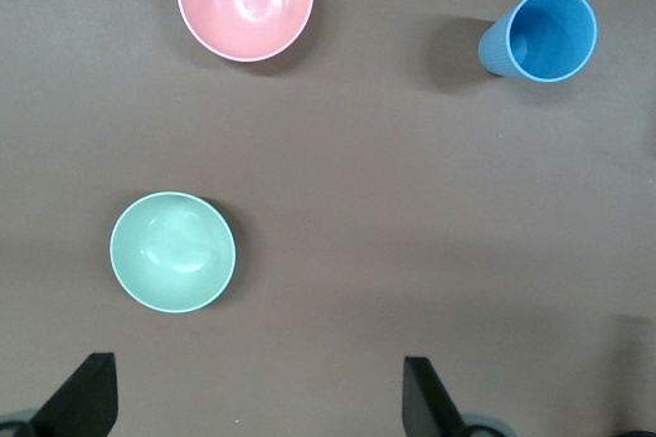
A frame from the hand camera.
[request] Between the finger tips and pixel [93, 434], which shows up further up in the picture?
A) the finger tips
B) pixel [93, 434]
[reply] A
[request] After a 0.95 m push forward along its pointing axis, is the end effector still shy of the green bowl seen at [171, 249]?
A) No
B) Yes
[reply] A
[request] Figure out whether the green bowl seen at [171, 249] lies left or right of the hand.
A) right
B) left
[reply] B
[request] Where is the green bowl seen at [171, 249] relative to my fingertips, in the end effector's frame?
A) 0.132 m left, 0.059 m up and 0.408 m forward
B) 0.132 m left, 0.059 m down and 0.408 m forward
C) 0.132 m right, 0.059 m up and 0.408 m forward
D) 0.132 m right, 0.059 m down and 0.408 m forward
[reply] B
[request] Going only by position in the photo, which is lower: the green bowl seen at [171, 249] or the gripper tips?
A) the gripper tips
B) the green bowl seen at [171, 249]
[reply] A
